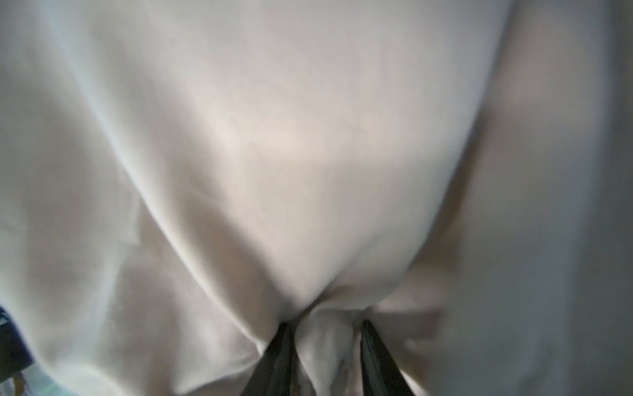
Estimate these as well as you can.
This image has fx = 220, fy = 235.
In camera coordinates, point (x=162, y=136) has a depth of 0.06 metres.
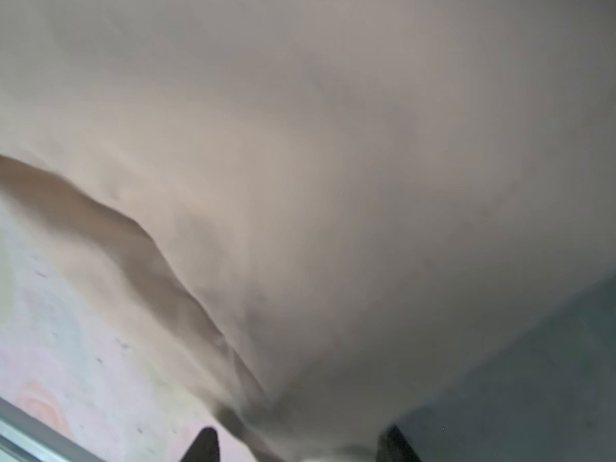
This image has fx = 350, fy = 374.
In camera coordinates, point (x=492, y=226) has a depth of 0.07 metres.
